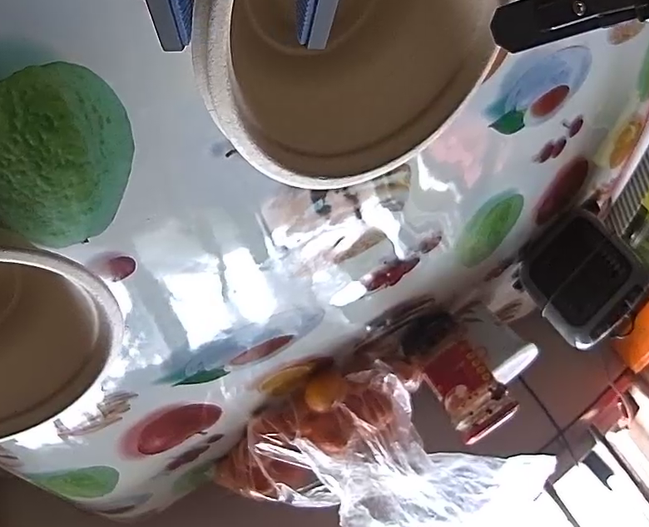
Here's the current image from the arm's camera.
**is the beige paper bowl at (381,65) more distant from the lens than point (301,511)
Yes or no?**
No.

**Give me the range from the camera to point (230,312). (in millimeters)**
323 mm.

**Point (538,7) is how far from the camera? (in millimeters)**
153 mm.

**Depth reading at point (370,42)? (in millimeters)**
190 mm.

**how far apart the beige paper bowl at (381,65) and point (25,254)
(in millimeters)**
150 mm.

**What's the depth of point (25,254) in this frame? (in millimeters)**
143 mm.

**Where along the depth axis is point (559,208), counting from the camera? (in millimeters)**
529 mm.

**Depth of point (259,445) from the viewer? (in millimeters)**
475 mm.

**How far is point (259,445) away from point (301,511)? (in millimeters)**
237 mm.

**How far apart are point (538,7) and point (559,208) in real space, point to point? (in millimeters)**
421 mm.

